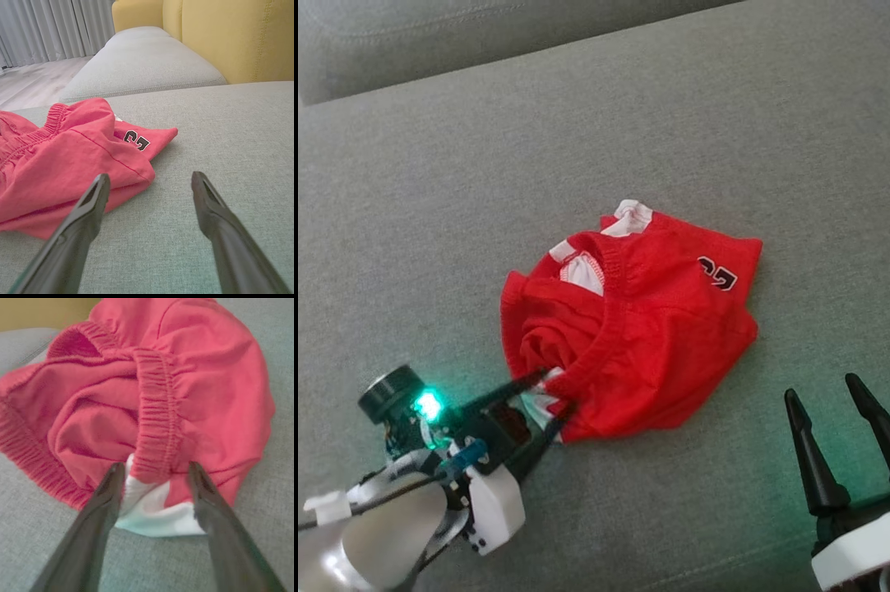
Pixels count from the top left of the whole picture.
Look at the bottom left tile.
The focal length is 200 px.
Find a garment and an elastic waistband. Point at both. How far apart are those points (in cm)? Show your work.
Garment: at (205, 371), depth: about 10.2 cm
Elastic waistband: at (156, 433), depth: about 9.2 cm
Gap in the image plane: about 4.1 cm
Depth gap = 10.2 - 9.2 = 1.0 cm
Distance = sqrt(gap in the image plane^2 + depth gap^2) = sqrt(4.1^2 + 1.0^2) = 4.2 cm
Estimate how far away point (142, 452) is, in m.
0.09
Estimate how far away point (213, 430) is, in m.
0.10
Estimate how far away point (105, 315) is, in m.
0.14
